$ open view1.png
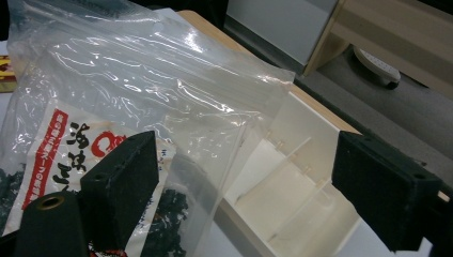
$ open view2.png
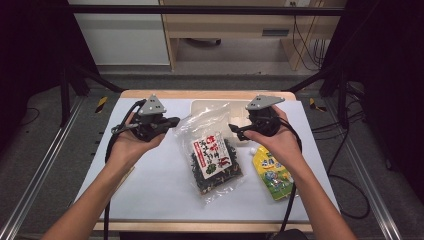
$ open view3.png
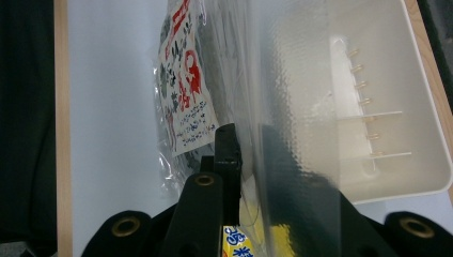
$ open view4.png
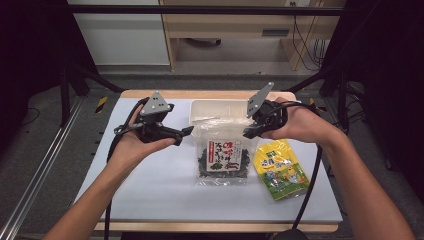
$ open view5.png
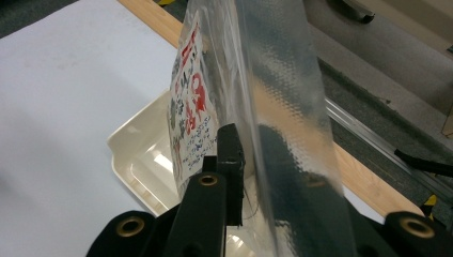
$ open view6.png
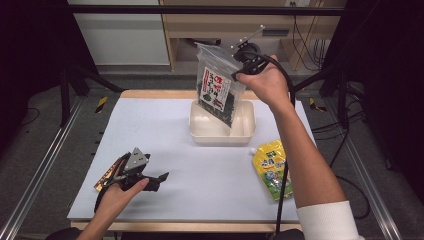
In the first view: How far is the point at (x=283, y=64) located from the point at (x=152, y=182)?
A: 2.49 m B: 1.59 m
B
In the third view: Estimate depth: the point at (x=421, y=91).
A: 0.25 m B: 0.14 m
A
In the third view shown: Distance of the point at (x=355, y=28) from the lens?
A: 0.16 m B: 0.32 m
B
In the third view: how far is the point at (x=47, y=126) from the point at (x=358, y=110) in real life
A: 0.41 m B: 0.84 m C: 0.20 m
A
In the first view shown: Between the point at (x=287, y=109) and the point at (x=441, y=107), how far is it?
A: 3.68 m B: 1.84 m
B
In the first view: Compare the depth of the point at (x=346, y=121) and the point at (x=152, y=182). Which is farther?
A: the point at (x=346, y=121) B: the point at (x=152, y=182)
A
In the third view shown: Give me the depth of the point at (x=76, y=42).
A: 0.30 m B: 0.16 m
A
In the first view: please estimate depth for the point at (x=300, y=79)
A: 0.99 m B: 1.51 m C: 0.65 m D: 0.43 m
B
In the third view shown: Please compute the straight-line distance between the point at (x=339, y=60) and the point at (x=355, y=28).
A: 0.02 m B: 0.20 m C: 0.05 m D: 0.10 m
C
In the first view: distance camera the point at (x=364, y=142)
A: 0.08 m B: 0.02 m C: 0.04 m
A
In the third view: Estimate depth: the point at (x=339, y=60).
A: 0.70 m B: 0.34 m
B
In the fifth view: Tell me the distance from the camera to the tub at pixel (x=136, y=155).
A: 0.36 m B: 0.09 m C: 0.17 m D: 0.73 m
A
